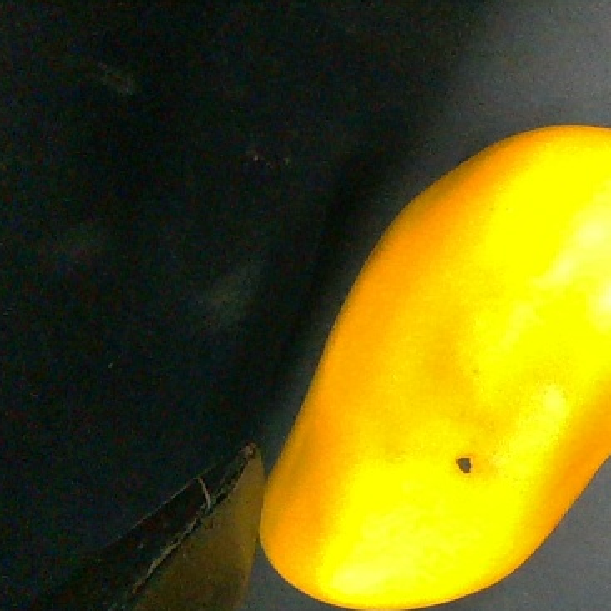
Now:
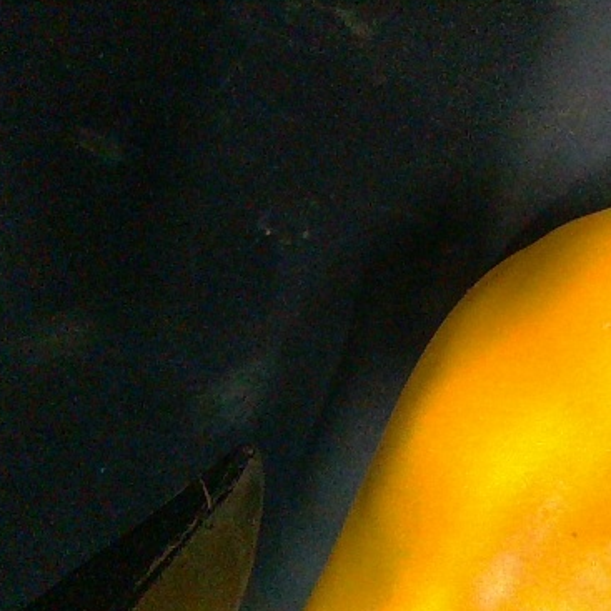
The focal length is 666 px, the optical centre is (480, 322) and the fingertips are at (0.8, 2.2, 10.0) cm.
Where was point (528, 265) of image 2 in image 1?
[448, 189]
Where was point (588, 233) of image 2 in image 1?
[497, 160]
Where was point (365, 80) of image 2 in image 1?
[338, 30]
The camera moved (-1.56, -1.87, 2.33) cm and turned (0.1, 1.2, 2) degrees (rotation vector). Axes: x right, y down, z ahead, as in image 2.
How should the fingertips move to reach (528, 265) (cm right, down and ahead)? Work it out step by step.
Match in image 1: (448, 189)
Lens distortion: small
Without the rotation = (448, 189) rotated by (-0.1, -1.2, -2) degrees = (429, 191)
Parallax in x = 429 - 528 = -99 px
Pixels from centre = 429 - 480 = -51 px
Depth = (focal length · move right - pixels from centre · move ahead) / parallax = (666 · (-1.56) - (-51) · 2.33) / (-99) = (-1038.96 - (-118.83)) / (-99) = -920.13 / (-99) = 9.3 cm
Right of the camera = (x - centre x) · depth / focal length = (528 - 480) · 9.3 / 666 = 0.7 cm
Down from the camera = (y - centre y) · depth / focal length = (265 - 322) · 9.3 / 666 = -0.8 cm
From the fingertips = (right, down, depth) - fingertips = (0.7, -0.8, 9.3) - (0.8, 2.2, 10.0) = (-0.1, -3.0, -0.7) cm
If I closed now, would that point be between the fingertips? no
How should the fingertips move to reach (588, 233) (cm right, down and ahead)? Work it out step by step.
Match in image 1: (497, 160)
Lens distortion: small
Without the rotation = (497, 160) rotated by (-0.1, -1.2, -2) degrees = (477, 161)
Parallax in x = 477 - 588 = -111 px
Pixels from centre = 477 - 480 = -3 px
Depth = (focal length · move right - pixels from centre · move ahead) / parallax = (666 · (-1.56) - (-3) · 2.33) / (-111) = (-1038.96 - (-6.99)) / (-111) = -1031.97 / (-111) = 9.3 cm
Right of the camera = (x - centre x) · depth / focal length = (588 - 480) · 9.3 / 666 = 1.5 cm
Down from the camera = (y - centre y) · depth / focal length = (233 - 322) · 9.3 / 666 = -1.2 cm
From the fingertips = (right, down, depth) - fingertips = (1.5, -1.2, 9.3) - (0.8, 2.2, 10.0) = (0.7, -3.4, -0.7) cm
If I closed now, would that point be between the fingertips? no
